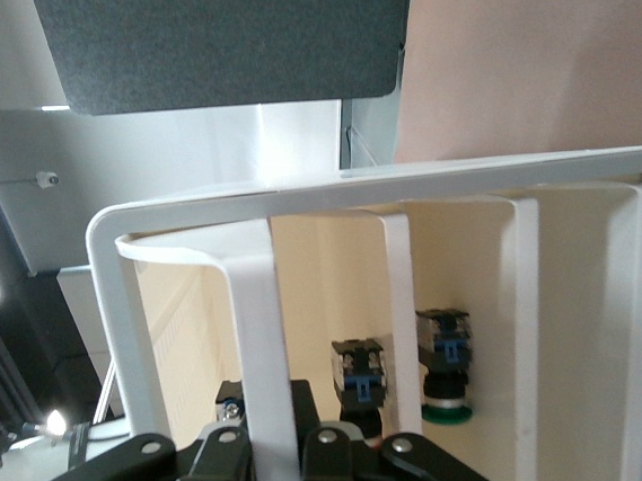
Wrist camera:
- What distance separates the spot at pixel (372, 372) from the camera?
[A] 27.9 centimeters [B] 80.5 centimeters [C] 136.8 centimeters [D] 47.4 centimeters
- A
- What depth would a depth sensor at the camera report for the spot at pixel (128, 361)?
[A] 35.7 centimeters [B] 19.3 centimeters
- B
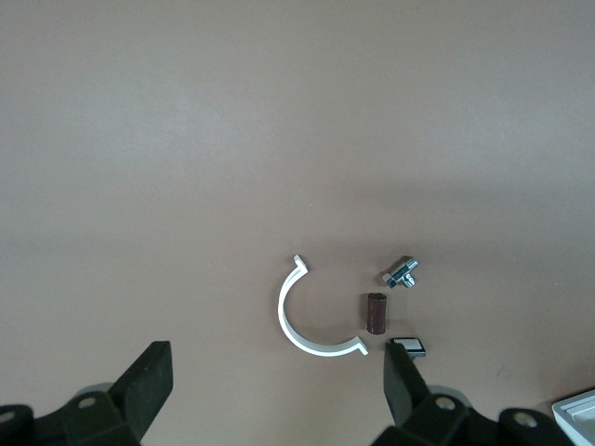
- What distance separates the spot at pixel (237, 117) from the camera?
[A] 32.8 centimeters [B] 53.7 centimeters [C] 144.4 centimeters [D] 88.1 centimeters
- B
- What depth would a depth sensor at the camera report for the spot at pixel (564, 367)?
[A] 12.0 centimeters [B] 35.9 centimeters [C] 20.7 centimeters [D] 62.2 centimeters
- D
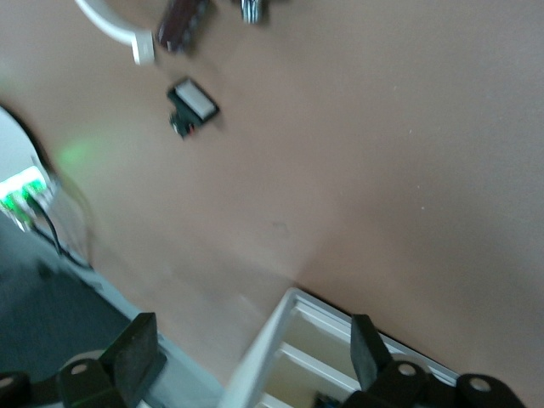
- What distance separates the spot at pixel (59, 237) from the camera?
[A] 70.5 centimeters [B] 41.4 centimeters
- A
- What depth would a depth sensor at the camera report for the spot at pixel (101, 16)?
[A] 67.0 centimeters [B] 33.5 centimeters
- B
